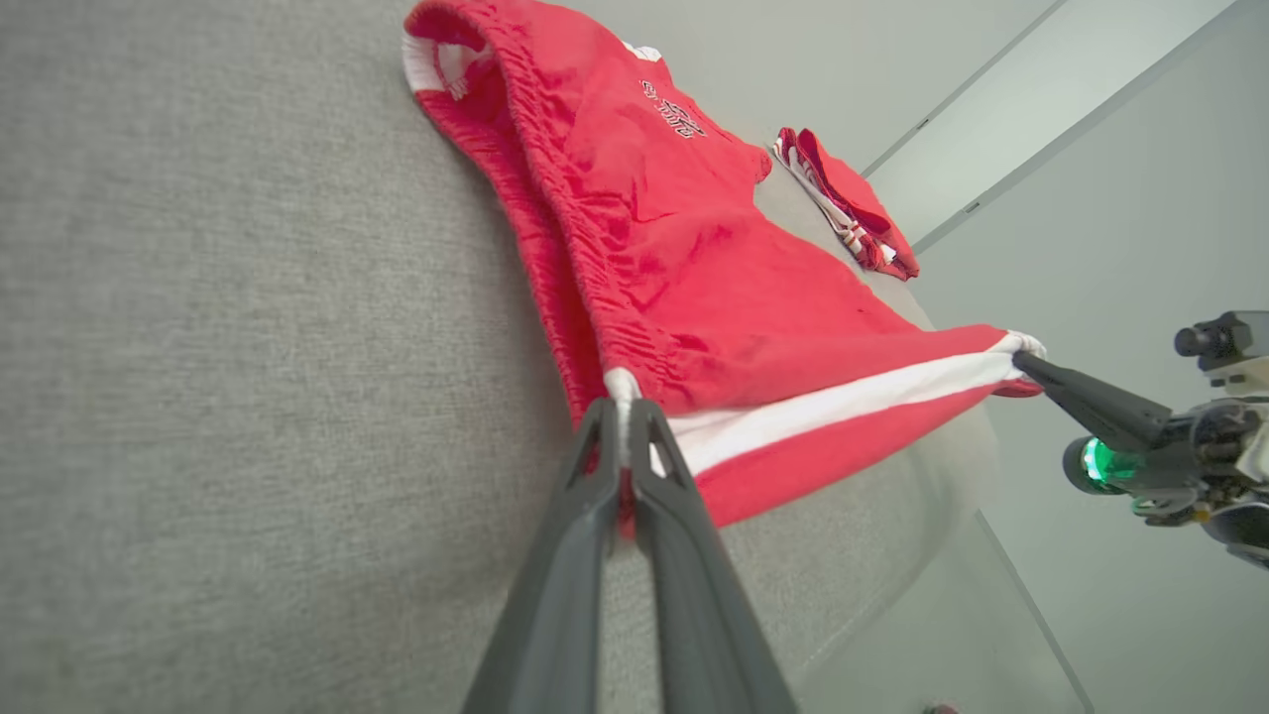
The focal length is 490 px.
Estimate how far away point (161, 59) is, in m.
0.122
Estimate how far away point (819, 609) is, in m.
0.191
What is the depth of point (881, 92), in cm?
98.4
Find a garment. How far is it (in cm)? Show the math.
Position in the image: (579, 147)
Endpoints: (406, 76), (896, 449)
Size in pixels = √((896 − 406)² + (449 − 76)²) = 616 px
Physical size ≈ 24.9 cm
Depth = focal length × physical size / size in pixels = 490 × 24.9 / 616 = 19.8 cm
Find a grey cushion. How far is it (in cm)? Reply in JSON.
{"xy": [284, 419], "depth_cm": 10.4}
